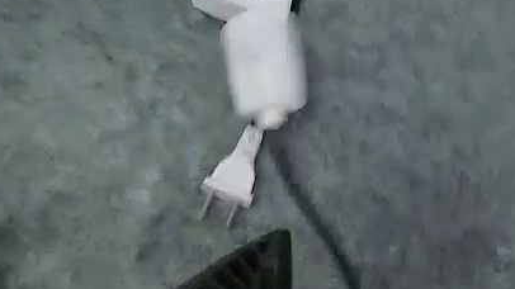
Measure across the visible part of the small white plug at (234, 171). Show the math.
Actual span ≈ 2.0 cm
Endpoints: (221, 161), (253, 186)
Apparent span = sqrt((253 - 221)^2 + (186 - 161)^2) = 41 px
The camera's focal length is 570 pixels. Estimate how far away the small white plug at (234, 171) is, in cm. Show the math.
Depth = focal length * actual span / apparent span = 570 * 2.0 / 41 = 27.8 cm
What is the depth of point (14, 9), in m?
0.270
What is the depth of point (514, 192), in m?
0.339
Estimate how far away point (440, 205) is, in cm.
31.5
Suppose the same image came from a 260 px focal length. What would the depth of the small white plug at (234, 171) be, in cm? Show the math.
Depth = focal length * actual span / apparent span = 260 * 2.0 / 41 = 12.7 cm
